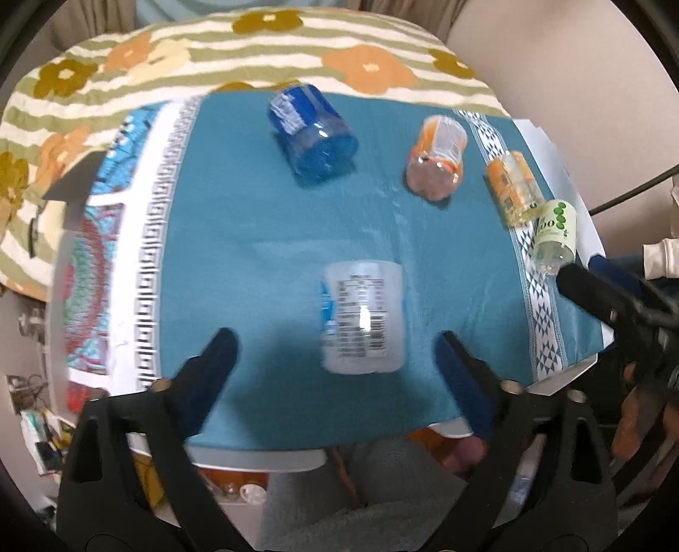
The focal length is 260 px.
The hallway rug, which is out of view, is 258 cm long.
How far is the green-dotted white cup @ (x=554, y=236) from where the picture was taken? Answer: 23.2 cm
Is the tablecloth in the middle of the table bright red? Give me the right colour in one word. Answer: Blue
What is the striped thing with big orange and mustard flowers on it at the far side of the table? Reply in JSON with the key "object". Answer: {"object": "fabric cover"}
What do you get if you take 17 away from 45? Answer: Twenty-eight (28)
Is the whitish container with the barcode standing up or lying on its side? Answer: Lying on its side
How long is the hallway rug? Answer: The hallway rug is 258 cm long.
